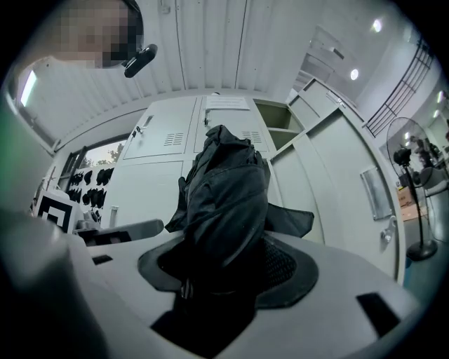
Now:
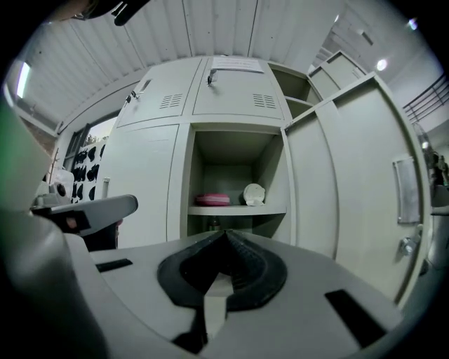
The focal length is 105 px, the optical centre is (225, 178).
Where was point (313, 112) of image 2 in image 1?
[291, 145]
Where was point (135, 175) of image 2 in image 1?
[144, 205]
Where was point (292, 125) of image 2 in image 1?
[275, 156]
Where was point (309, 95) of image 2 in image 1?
[290, 122]
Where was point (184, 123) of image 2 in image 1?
[187, 160]
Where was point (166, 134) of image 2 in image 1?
[172, 170]
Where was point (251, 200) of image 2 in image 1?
hidden
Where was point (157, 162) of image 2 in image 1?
[165, 194]
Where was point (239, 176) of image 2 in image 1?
hidden
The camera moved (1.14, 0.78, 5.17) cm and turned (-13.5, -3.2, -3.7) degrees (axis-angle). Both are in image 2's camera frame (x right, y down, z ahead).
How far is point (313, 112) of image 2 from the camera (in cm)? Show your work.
In image 1: (291, 145)
Lens distortion: too large to triangulate
Estimated depth ≈ 16.8 cm
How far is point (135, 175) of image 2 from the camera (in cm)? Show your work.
In image 1: (144, 205)
Lens distortion: too large to triangulate
Estimated depth ≈ 21.8 cm
